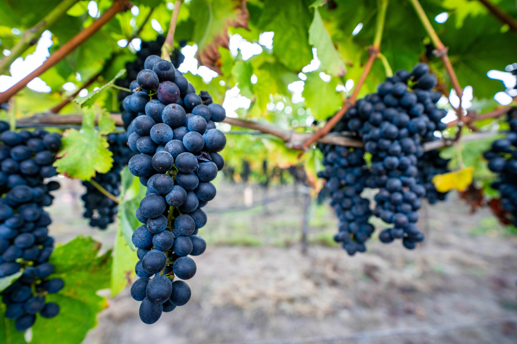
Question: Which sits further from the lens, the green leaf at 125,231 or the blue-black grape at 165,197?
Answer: The green leaf.

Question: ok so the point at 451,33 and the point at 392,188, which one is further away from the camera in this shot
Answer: The point at 451,33 is farther.

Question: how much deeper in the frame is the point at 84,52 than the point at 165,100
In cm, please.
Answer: Around 14.2 centimetres, I think.

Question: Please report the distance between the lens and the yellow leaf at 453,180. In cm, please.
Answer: Roughly 33.4 centimetres.

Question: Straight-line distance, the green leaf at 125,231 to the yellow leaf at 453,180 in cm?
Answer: It comes to 35.9 centimetres.

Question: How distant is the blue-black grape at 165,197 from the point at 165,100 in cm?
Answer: Around 6.6 centimetres.

